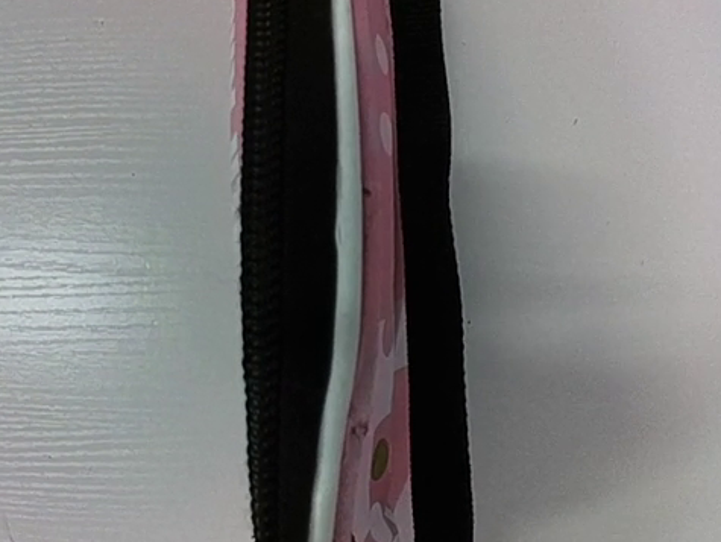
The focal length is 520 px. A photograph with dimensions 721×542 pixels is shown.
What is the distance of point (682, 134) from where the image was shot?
0.248m

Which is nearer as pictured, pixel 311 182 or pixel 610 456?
pixel 311 182

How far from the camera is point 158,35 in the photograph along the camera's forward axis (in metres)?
0.185

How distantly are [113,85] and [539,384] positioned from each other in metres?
0.223

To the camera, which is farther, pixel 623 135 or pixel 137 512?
pixel 623 135

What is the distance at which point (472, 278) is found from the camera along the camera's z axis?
0.218m

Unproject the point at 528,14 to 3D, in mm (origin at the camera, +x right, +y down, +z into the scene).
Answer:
(83, -123, 223)

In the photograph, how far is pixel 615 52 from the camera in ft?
0.774

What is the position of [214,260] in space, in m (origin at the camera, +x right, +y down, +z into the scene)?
(-0.055, -0.004, 0.193)

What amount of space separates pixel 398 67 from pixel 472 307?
0.343ft

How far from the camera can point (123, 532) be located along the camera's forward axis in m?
0.185

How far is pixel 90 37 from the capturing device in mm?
178

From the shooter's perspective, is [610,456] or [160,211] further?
[610,456]

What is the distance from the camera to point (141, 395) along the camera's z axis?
0.613 feet

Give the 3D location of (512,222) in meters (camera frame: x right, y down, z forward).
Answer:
(0.066, -0.021, 0.221)

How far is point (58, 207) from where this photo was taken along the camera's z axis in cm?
17.7

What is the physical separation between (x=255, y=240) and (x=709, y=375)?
29.9 cm

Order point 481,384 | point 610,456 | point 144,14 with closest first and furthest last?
point 144,14 < point 481,384 < point 610,456

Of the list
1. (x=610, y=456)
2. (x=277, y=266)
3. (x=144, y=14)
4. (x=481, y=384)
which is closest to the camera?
(x=277, y=266)

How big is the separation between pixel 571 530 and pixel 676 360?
10.6 cm

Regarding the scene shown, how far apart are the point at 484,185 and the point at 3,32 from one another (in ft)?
0.714

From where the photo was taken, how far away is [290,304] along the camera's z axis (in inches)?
2.51

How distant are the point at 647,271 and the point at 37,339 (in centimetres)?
28.3
